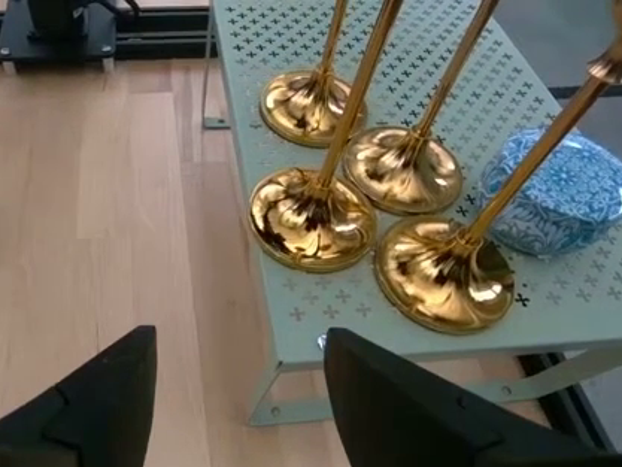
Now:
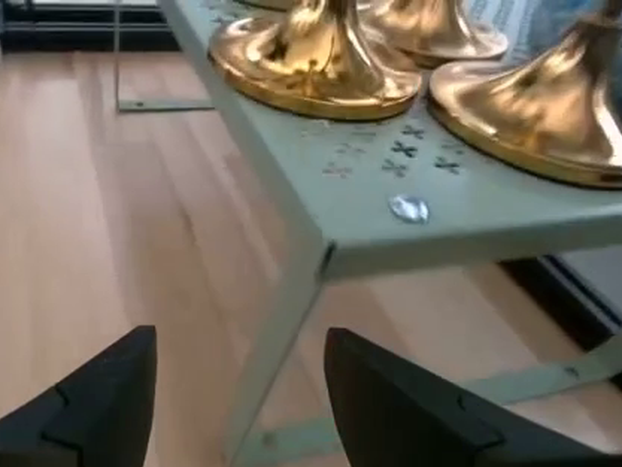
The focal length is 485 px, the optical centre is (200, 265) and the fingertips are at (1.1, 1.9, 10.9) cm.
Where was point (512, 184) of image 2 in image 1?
[401, 324]
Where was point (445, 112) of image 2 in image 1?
[380, 265]
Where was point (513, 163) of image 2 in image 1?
[403, 311]
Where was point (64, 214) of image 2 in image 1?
[158, 228]
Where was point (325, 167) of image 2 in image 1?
[291, 311]
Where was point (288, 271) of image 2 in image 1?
[264, 360]
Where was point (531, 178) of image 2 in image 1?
[410, 322]
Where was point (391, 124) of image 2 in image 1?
[344, 273]
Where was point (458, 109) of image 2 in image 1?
[390, 265]
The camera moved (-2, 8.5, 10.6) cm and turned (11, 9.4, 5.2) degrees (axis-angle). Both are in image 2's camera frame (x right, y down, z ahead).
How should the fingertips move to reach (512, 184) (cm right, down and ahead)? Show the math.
In image 1: (401, 324)
Lens distortion: small
With the camera's turn undone = (401, 324) rotated by (-11, -9.4, -5.2) degrees = (327, 401)
Parallax in y = 401 − 184 = 217 px
Pixels from centre = 401 − 265 = 136 px
Depth = (focal length × move down − pixels from centre × move ahead) ÷ parallax = (485 × 8.5 − 136 × 10.6) ÷ 217 = (4122.5 − 1441.6) ÷ 217 = 2680.9 ÷ 217 = 12.4 cm
Right of the camera = (x − centre x) × depth ÷ focal length = (512 − 200) × 12.4 ÷ 485 = 8.0 cm
Down from the camera = (y − centre y) × depth ÷ focal length = (184 − 265) × 12.4 ÷ 485 = -2.1 cm
From the fingertips = (right, down, depth) − fingertips = (8.0, -2.1, 12.4) − (1.1, 1.9, 10.9) = (6.9, -4.0, 1.5) cm
Is that point where the fingertips would close? no
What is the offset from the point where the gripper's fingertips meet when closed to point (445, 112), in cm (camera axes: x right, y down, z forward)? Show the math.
In image 1: (380, 265)
Lens distortion: small
With the camera's turn undone = (380, 265) rotated by (-11, -9.4, -5.2) degrees = (299, 345)
Parallax in y = 345 − 112 = 233 px
Pixels from centre = 345 − 265 = 80 px
Depth = (focal length × move down − pixels from centre × move ahead) ÷ parallax = (485 × 8.5 − 80 × 10.6) ÷ 233 = (4122.5 − 848) ÷ 233 = 3274.5 ÷ 233 = 14.1 cm
Right of the camera = (x − centre x) × depth ÷ focal length = (445 − 200) × 14.1 ÷ 485 = 7.1 cm
Down from the camera = (y − centre y) × depth ÷ focal length = (112 − 265) × 14.1 ÷ 485 = -4.4 cm
From the fingertips = (right, down, depth) − fingertips = (7.1, -4.4, 14.1) − (1.1, 1.9, 10.9) = (6.0, -6.3, 3.2) cm
Is that point where the fingertips would close? no
